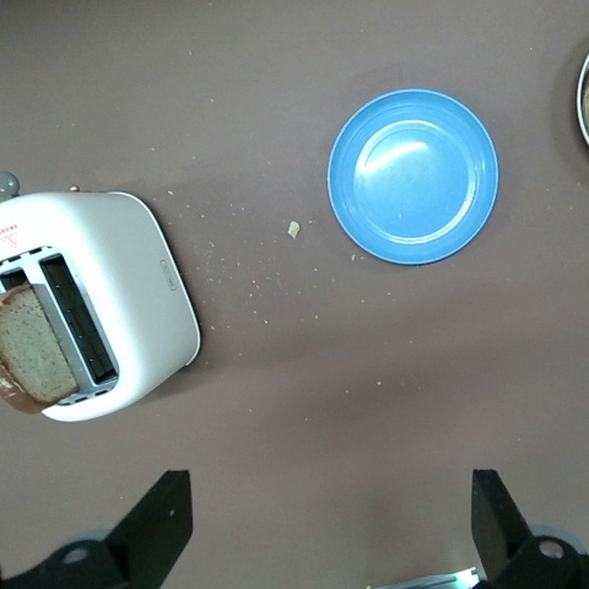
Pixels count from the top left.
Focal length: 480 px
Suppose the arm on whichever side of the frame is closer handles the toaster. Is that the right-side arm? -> No.
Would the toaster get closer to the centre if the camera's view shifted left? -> Yes.
